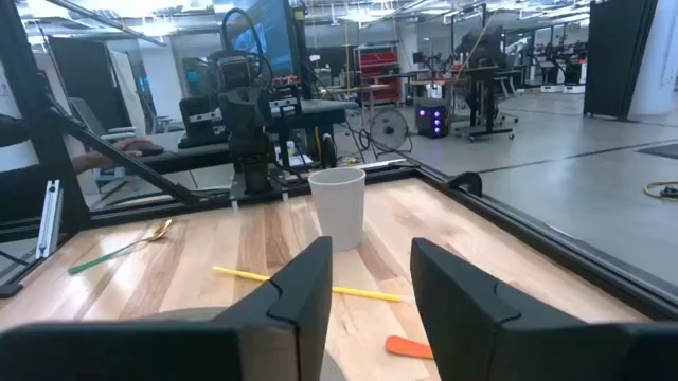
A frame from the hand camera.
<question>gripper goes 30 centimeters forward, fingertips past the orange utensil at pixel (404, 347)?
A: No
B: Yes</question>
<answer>B</answer>
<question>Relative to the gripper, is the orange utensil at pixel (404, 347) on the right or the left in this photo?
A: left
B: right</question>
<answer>B</answer>
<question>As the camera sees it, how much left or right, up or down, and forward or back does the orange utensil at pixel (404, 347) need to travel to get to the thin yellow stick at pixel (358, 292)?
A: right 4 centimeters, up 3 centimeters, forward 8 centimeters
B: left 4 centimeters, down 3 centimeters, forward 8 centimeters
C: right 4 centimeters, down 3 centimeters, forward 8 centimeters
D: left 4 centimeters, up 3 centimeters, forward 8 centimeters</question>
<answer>D</answer>
